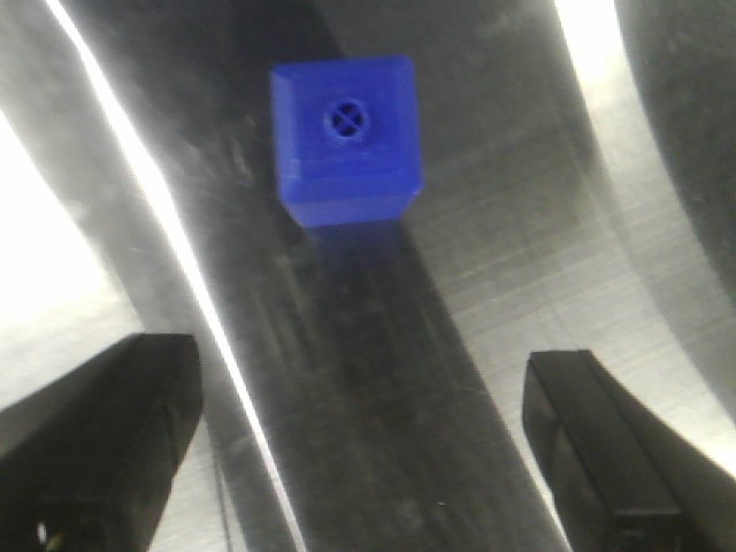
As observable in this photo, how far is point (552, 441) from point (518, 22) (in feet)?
0.709

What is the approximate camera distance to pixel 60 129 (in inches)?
9.58

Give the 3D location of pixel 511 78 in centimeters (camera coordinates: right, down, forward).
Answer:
(7.0, -7.7, 25.3)

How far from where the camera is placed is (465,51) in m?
0.254

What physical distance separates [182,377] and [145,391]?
11 millimetres

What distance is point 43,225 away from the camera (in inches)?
9.36

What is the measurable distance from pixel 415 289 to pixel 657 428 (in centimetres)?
15.8

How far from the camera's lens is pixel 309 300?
23.8 centimetres

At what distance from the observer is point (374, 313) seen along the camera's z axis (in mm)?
239

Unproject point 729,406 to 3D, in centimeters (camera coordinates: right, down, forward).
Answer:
(15.8, 6.5, 24.1)

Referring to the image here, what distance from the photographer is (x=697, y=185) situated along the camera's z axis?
0.825 feet

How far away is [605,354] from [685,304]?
0.042m

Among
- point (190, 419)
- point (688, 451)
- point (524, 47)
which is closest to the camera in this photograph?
point (688, 451)

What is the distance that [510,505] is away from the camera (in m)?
0.233

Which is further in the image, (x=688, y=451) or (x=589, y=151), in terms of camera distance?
(x=589, y=151)

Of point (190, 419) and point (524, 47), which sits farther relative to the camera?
point (524, 47)

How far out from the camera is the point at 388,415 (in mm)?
235

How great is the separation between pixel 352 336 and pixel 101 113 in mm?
143

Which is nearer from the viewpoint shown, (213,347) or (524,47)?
(213,347)

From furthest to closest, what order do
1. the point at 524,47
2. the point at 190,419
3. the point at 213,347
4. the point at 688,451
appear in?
the point at 524,47 → the point at 213,347 → the point at 190,419 → the point at 688,451

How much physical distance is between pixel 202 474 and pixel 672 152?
24.2 cm

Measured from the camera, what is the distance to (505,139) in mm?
250

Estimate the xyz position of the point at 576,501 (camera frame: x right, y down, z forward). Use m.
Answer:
(0.032, 0.036, 0.083)
